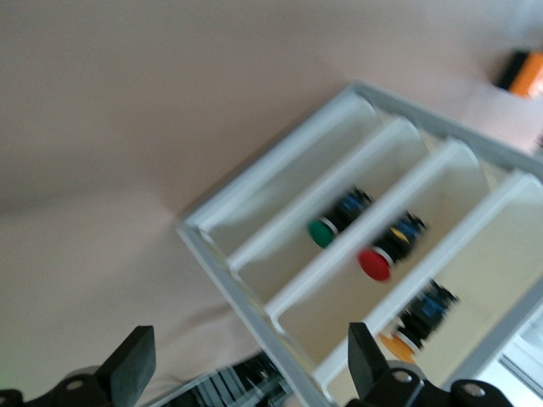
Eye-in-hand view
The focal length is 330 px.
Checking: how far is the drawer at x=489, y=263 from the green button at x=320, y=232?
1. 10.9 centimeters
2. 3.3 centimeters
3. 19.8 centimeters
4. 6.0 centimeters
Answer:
3. 19.8 centimeters
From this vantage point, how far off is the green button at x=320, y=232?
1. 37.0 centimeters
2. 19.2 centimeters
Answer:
1. 37.0 centimeters
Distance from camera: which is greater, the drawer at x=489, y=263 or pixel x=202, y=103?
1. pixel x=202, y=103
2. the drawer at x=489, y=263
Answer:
2. the drawer at x=489, y=263
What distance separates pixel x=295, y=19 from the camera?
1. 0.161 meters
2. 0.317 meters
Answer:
2. 0.317 meters
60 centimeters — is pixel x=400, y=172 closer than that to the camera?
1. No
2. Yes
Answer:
2. Yes
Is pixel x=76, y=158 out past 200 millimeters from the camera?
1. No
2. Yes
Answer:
2. Yes
